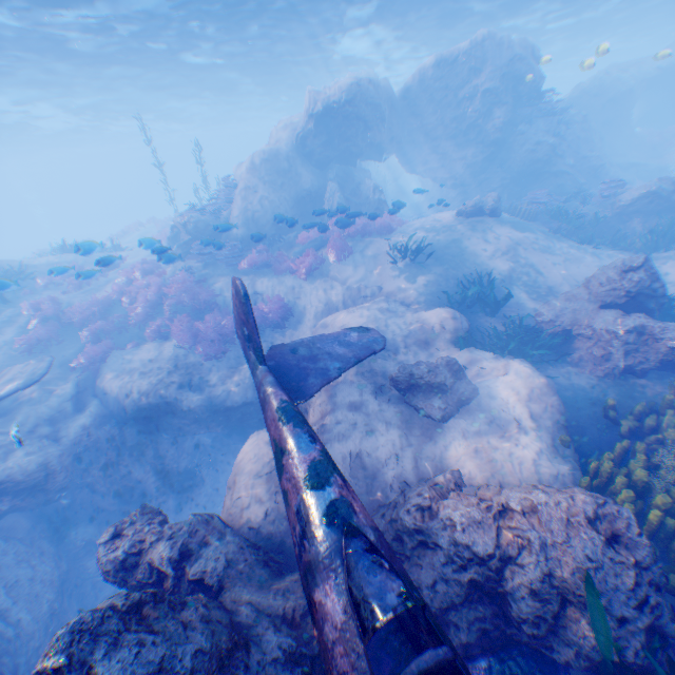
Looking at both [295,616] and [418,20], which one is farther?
[418,20]

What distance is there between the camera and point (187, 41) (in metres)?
20.2

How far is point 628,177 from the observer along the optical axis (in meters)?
22.1

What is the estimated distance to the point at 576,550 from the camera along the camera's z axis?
364cm

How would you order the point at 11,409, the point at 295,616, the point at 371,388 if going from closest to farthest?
the point at 295,616 < the point at 371,388 < the point at 11,409

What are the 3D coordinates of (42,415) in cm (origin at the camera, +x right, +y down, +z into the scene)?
(-915, 241, 1048)

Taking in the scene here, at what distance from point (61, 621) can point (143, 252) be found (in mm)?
18372

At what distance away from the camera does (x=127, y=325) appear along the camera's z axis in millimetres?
14805

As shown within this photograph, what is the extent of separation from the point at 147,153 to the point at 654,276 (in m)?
97.9

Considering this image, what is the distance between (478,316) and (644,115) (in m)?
34.7

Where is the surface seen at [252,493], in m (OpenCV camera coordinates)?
(-1.39, 2.55, 5.53)

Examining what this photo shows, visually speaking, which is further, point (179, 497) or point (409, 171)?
point (409, 171)

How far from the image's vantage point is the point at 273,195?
17.0m

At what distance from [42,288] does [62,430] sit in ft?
33.7

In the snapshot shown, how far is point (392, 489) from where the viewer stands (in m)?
5.60

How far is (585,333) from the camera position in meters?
8.33

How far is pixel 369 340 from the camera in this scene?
274 inches

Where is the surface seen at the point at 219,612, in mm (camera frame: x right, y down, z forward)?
(-1189, 2778, 3412)

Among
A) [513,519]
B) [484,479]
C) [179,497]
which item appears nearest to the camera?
[513,519]

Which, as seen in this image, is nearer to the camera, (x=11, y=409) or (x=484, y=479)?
(x=484, y=479)

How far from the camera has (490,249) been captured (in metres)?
12.8

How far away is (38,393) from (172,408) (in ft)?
15.6

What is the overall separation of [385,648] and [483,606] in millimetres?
1433
